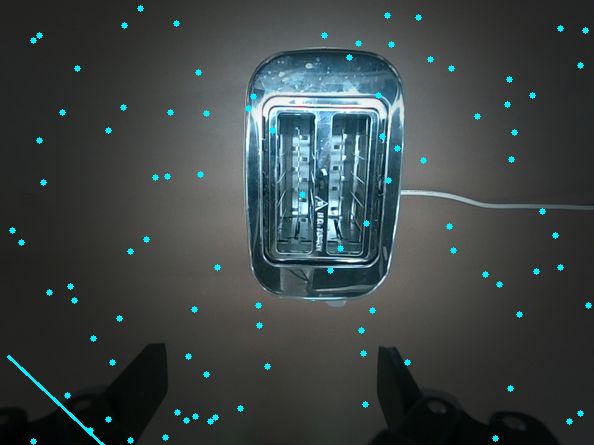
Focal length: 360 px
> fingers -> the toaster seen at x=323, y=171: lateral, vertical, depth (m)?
Right 0.036 m, up 0.088 m, forward 0.202 m
